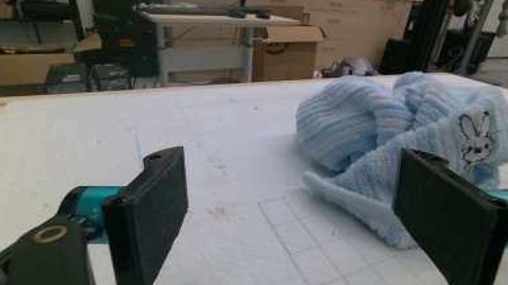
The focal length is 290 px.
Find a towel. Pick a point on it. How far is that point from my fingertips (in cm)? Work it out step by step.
Where the fingertips would meet: pixel (287, 169), depth ≈ 11.4 cm
Towel: pixel (362, 120), depth ≈ 21.2 cm
Forward = object depth - fingertip depth = 21.2 - 11.4 = 9.8 cm
Right of the fingertips ≈ 6.4 cm
Down from the fingertips ≈ -2.9 cm
Distance = sqrt(forward^2 + right^2 + down^2) = sqrt(9.8^2 + 6.4^2 + (-2.9)^2) = 12.1 cm
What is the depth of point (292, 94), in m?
0.42
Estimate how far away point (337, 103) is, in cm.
22.8
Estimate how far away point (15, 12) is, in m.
2.15
